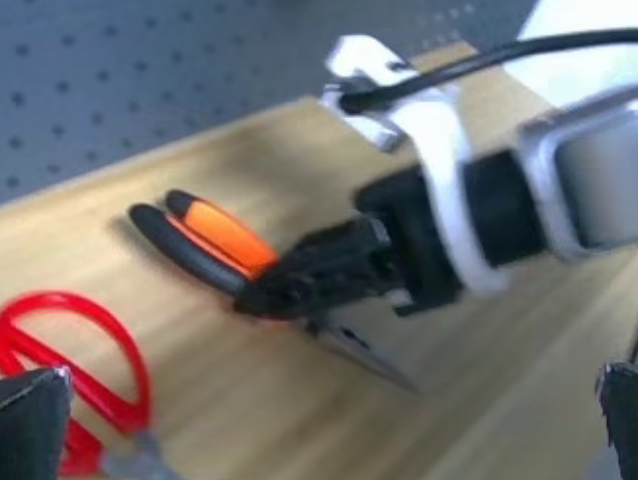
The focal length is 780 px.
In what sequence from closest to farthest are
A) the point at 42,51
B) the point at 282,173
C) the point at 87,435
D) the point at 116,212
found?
the point at 87,435, the point at 42,51, the point at 116,212, the point at 282,173

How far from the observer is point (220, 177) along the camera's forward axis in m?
0.453

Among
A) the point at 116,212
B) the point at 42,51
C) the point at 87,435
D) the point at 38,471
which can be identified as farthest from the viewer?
the point at 116,212

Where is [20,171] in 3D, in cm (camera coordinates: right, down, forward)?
(-14.7, -3.3, 37.4)

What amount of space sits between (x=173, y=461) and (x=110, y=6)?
0.668 feet

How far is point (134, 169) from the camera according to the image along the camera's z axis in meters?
0.433

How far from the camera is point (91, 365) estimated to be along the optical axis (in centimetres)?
33.0

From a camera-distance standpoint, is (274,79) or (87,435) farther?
(274,79)

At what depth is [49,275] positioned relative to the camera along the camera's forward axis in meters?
0.358

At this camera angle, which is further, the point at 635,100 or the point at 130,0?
the point at 130,0

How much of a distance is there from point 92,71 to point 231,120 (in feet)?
0.442

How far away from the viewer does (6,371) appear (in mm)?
307

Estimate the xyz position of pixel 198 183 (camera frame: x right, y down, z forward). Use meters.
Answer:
(-0.070, -0.031, 0.443)

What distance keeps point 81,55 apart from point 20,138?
4.8 centimetres

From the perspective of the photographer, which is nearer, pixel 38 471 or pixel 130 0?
pixel 38 471

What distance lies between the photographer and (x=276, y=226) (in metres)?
0.439

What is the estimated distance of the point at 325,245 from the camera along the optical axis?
35.3cm

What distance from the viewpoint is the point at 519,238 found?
0.328 m

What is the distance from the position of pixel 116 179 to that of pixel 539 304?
260 millimetres

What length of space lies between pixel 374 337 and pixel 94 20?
0.205m

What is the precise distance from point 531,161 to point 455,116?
0.126 feet

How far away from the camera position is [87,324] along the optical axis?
1.130 ft

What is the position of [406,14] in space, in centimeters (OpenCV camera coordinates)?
(6.2, -16.2, 58.7)
